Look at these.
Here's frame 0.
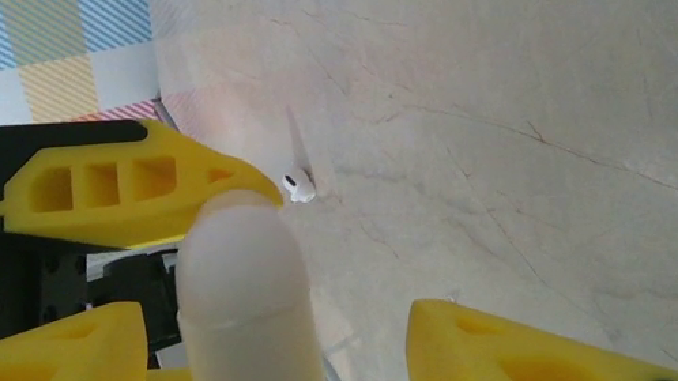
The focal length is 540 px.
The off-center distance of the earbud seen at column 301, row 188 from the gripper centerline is 1.9 cm right.
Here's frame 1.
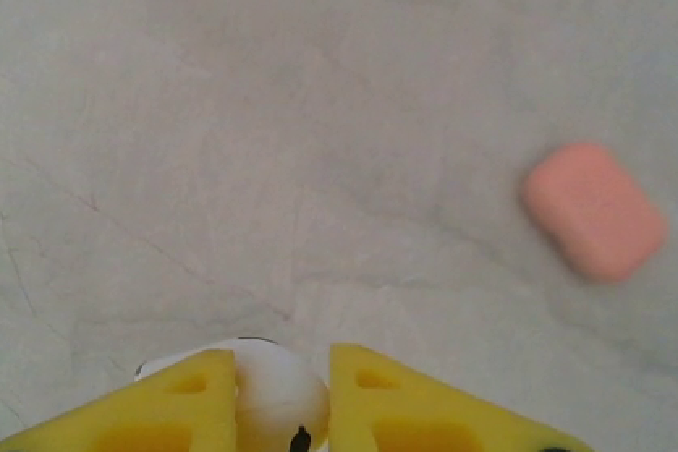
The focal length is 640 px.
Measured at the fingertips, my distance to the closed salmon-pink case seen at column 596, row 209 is 22.9 cm.
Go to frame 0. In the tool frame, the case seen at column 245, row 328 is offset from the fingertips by 0.5 cm left, 0.3 cm up and 0.2 cm back.
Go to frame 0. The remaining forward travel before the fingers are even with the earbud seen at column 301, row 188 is 20.6 cm.
